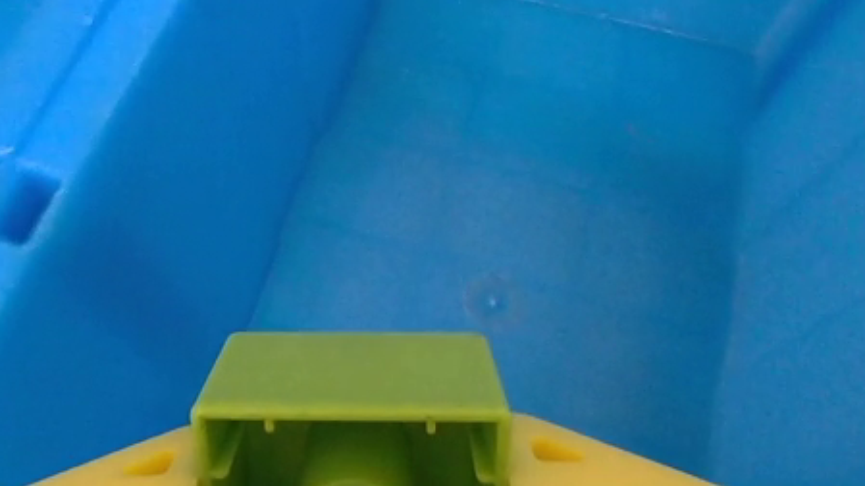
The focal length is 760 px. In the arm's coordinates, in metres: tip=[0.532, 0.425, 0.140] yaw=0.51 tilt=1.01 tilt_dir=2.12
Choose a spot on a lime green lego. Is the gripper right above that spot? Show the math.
Lime green lego: pixel (355, 390)
Spot straight below the gripper: (350, 459)
Gap right in the image ≈ 0.003 m
Gap up in the image ≈ 0.003 m
Image right, in the arm's axes = (cos(yaw), sin(yaw)) = (cos(0.51), sin(0.51)) = (0.873, 0.488)
Image up, in the arm's axes = (-sin(yaw), cos(yaw)) = (-0.488, 0.873)
Move = gap right * image right + gap up * image up = 0.003 * (0.873, 0.488) + 0.003 * (-0.488, 0.873) = (0.001, 0.004) m
Goal = tip + move = (0.532, 0.425) + (0.001, 0.004) = (0.533, 0.429) m
Length of the move = sqrt(0.001^2 + 0.004^2) = 0.004 m
Lined up (within 0.02 m)? 0.004 < 0.02, so yes
